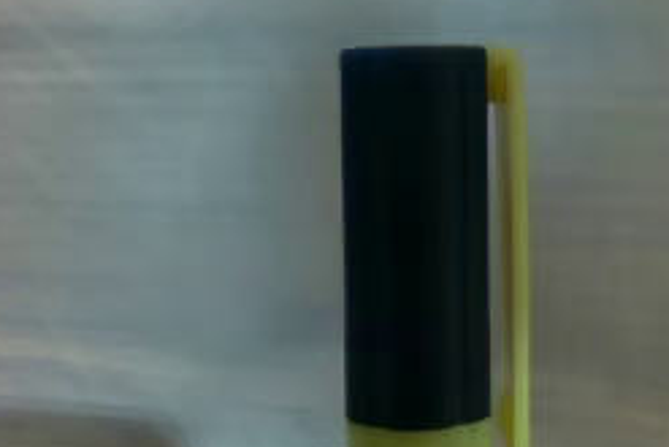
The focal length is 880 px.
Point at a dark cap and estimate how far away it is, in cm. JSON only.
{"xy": [415, 90], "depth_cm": 7.6}
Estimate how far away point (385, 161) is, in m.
0.08
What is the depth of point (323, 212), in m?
0.26
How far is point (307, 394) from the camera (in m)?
0.27
